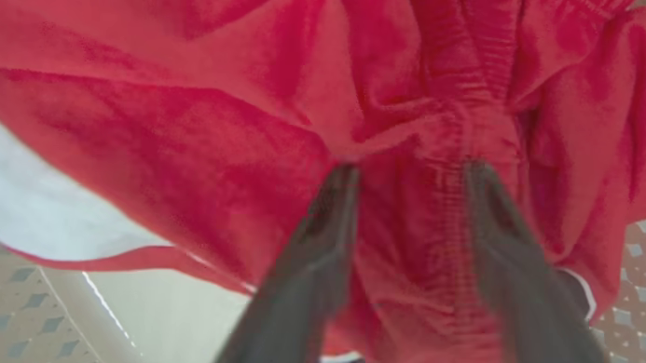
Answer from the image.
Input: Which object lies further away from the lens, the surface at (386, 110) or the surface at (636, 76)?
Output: The surface at (636, 76)
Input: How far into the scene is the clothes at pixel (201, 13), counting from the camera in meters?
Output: 0.116m
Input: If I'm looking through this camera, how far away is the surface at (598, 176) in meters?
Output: 0.128m
